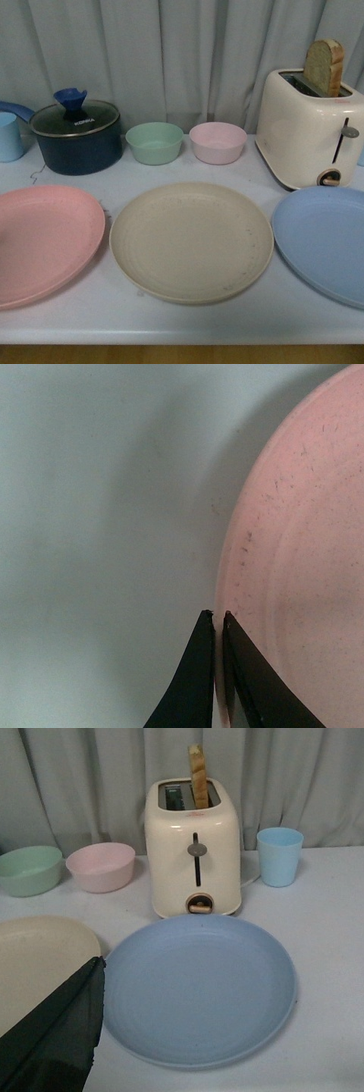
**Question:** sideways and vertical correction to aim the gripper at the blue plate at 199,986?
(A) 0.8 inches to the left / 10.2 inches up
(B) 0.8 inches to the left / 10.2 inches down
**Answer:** B

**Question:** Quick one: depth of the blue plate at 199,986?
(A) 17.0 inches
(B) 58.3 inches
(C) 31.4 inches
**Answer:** A

